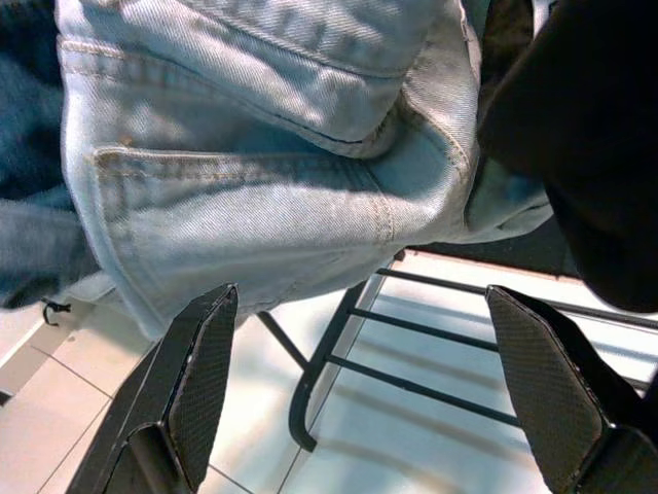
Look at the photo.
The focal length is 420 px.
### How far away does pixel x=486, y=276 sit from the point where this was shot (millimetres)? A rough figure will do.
842 mm.

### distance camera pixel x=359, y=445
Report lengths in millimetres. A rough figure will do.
740 mm.

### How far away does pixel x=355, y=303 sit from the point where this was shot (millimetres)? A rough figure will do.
861 mm.

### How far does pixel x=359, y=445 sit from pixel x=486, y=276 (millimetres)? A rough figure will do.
407 mm.

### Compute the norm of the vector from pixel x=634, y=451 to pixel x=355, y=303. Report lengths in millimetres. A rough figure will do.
799 mm.

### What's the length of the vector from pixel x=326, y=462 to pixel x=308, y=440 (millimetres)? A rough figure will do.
48 mm.

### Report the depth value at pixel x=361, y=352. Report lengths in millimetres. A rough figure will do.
836 mm.

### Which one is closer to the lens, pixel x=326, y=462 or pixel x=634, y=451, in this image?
Pixel x=634, y=451.

